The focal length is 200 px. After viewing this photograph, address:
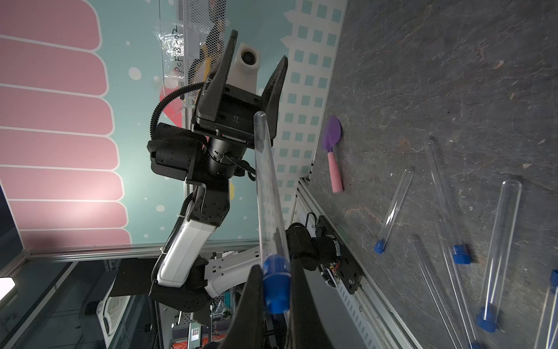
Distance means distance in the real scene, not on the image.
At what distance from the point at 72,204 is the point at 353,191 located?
86.5 cm

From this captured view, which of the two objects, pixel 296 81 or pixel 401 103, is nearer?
pixel 401 103

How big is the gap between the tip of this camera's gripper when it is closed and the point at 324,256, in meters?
0.43

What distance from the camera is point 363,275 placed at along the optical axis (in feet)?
1.41

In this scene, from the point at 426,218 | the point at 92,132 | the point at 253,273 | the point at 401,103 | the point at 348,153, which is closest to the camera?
the point at 253,273

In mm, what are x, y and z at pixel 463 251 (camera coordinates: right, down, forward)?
(242, 98, 249)

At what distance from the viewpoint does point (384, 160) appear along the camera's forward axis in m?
0.38

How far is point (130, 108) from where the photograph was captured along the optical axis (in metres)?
0.57

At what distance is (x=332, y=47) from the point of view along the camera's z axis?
633mm

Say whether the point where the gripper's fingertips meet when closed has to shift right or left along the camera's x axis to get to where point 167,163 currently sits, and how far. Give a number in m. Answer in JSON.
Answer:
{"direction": "left", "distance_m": 0.158}

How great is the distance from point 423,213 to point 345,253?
221 millimetres

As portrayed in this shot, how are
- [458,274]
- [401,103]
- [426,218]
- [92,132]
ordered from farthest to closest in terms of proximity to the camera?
[92,132] > [401,103] > [426,218] > [458,274]

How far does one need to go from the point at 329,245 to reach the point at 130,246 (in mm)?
728

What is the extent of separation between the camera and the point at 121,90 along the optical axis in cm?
54.9

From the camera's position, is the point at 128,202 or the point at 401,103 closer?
the point at 401,103

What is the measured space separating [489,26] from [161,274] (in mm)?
603

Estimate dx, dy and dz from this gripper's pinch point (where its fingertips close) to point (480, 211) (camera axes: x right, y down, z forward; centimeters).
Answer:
(25.3, -0.2, 14.4)

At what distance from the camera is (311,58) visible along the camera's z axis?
63.0 centimetres

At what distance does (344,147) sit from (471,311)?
352mm

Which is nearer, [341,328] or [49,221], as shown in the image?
[341,328]

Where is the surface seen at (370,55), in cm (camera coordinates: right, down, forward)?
(21.3, -23.2, 42.9)

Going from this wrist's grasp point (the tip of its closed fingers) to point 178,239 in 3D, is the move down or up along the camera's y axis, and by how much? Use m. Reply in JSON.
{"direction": "down", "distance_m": 0.064}

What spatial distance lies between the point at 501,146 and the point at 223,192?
0.36 metres

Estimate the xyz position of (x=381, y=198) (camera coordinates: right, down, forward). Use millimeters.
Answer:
(212, 55, 385)

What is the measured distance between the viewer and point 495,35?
23.2cm

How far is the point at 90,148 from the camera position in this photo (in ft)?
1.92

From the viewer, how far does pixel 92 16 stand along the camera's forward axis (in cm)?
48.0
